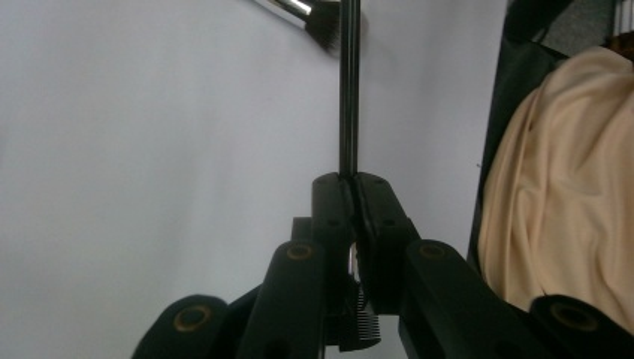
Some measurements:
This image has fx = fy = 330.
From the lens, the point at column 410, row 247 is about 0.074 m away.
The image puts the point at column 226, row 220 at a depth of 0.198 m.
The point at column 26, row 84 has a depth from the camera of 0.193 m.
